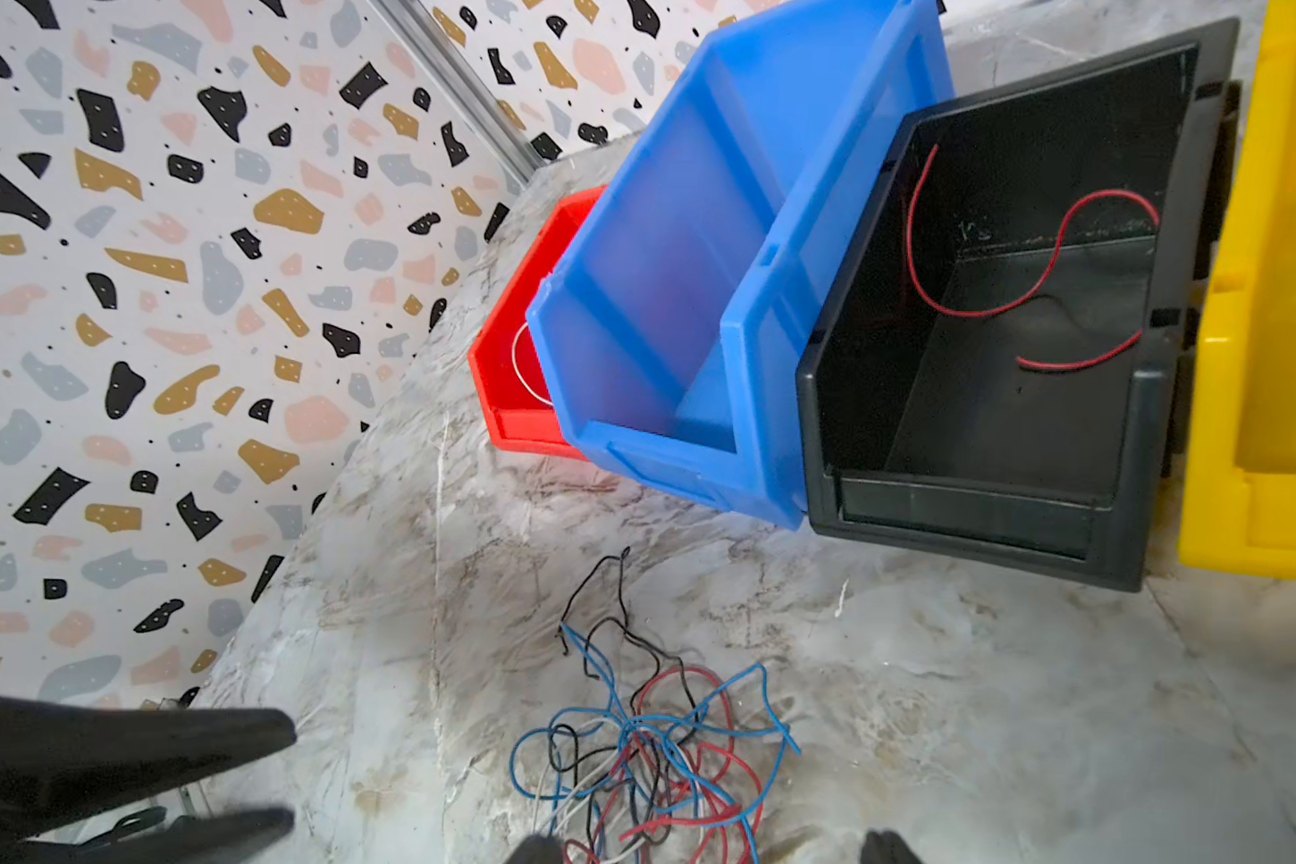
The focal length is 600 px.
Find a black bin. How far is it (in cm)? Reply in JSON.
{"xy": [967, 455], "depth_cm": 26.9}
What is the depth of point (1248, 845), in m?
0.170
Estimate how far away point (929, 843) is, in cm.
21.1
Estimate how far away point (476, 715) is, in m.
0.367
